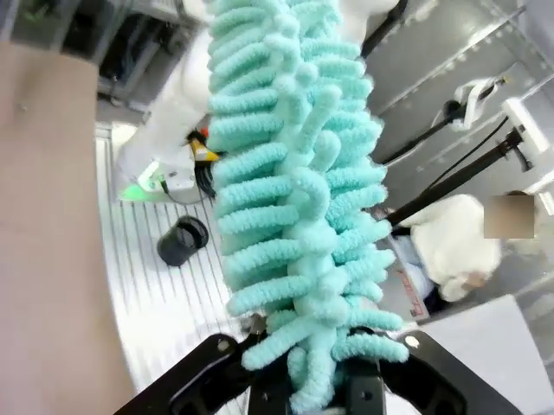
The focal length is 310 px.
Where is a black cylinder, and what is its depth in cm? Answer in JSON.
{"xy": [187, 237], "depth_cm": 53.5}
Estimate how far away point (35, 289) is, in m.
0.337
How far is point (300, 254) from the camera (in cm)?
10.3
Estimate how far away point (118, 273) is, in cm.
48.0
